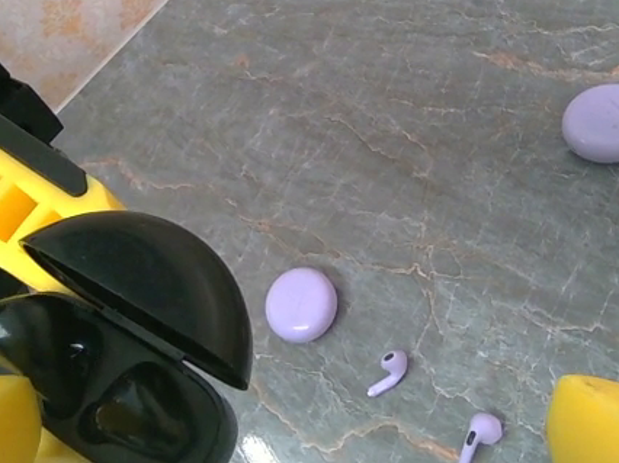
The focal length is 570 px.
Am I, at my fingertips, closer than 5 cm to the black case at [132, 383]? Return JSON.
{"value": true}
